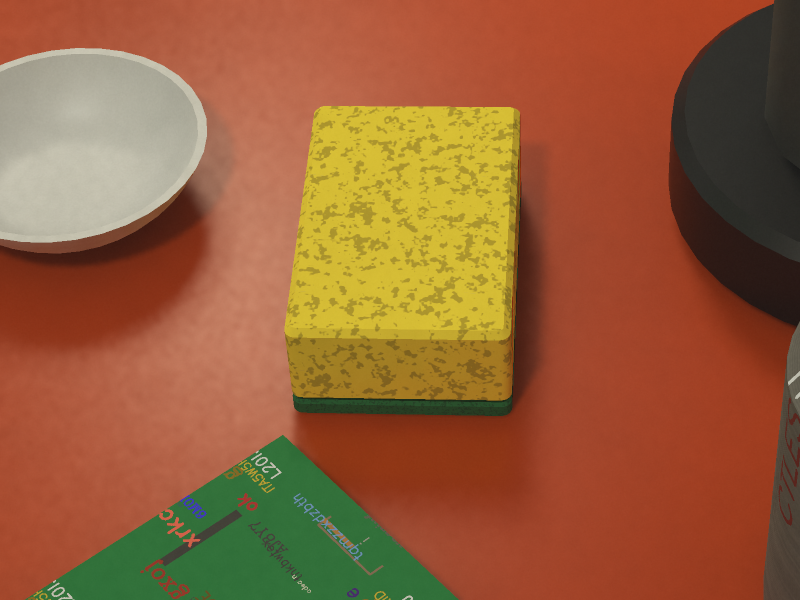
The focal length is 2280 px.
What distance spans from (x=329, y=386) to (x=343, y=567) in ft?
0.218

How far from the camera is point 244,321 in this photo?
71.4 centimetres

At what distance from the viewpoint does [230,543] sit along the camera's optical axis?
25.10 inches

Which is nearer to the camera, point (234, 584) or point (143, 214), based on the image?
point (234, 584)

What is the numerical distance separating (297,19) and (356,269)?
0.555 feet

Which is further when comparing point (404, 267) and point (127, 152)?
point (127, 152)

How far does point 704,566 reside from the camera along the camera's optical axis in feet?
2.096

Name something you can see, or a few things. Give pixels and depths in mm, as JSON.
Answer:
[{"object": "sponge", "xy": [407, 262], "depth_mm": 677}]

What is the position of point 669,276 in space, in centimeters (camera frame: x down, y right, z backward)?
(-0.7, 8.5, -71.8)

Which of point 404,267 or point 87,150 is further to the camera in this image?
point 87,150

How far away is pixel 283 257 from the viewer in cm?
73.3

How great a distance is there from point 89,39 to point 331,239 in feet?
0.572

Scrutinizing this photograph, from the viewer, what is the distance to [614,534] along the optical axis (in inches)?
25.52

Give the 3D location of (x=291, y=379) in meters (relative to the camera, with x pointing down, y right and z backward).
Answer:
(0.024, -0.032, -0.676)

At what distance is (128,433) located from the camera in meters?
0.684

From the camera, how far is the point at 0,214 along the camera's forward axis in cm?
74.7

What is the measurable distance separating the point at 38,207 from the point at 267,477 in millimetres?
149

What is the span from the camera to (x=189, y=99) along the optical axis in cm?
75.1
